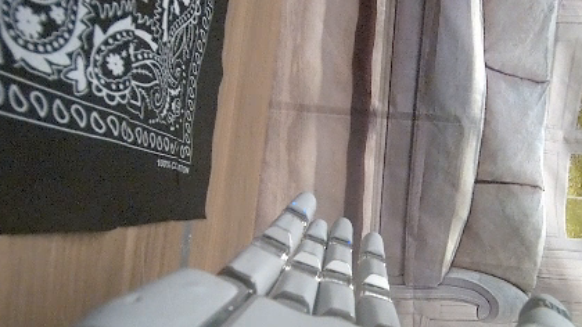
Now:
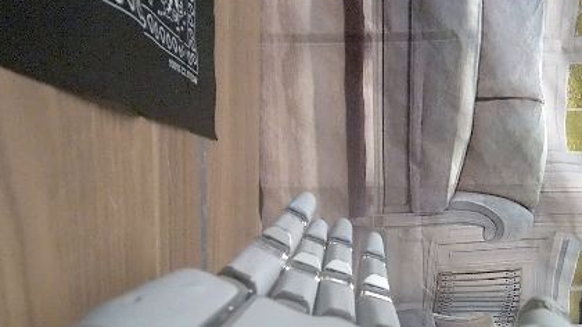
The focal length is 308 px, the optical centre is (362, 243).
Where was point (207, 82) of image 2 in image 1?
[200, 169]
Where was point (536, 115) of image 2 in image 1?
[536, 201]
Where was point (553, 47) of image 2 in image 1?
[555, 137]
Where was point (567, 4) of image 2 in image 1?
[569, 99]
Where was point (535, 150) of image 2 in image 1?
[533, 235]
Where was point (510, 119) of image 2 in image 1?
[509, 203]
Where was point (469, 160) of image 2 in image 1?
[466, 237]
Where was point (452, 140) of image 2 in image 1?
[450, 217]
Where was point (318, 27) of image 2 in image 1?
[326, 99]
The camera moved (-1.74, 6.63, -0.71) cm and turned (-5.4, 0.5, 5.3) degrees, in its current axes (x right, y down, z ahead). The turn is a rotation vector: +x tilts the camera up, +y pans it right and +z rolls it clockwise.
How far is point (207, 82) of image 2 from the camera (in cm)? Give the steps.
In image 1: (200, 169)
Lens distortion: small, but non-square pixels can throw off triangulation
Depth by eye ≈ 31.3 cm
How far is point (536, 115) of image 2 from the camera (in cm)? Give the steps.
In image 1: (536, 201)
Lens distortion: small, but non-square pixels can throw off triangulation
Depth by eye ≈ 57.8 cm
